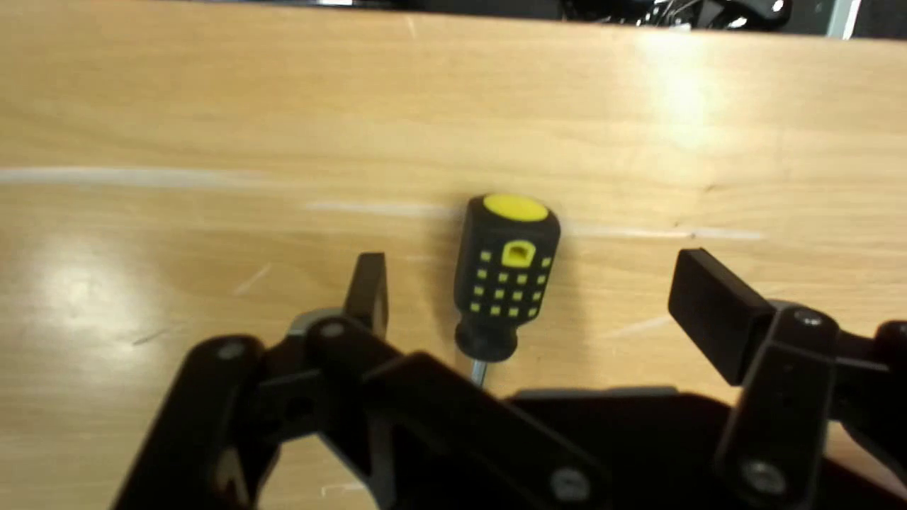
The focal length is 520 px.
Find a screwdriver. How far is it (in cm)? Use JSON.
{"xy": [511, 227], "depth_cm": 17.6}
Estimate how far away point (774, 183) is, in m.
0.201
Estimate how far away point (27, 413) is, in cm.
23.4
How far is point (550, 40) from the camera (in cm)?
17.6
